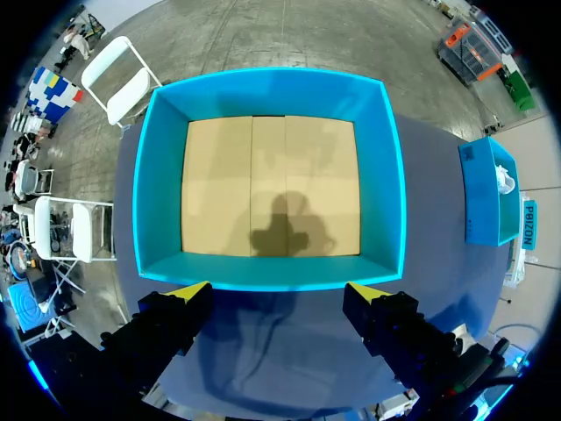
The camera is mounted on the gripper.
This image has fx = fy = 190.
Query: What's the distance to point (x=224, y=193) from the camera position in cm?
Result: 33.8 cm
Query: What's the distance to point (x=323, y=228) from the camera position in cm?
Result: 33.9 cm
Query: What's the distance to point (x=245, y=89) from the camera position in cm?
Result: 25.0 cm
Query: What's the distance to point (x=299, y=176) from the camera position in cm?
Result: 33.9 cm
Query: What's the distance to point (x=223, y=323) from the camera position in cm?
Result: 34.2 cm
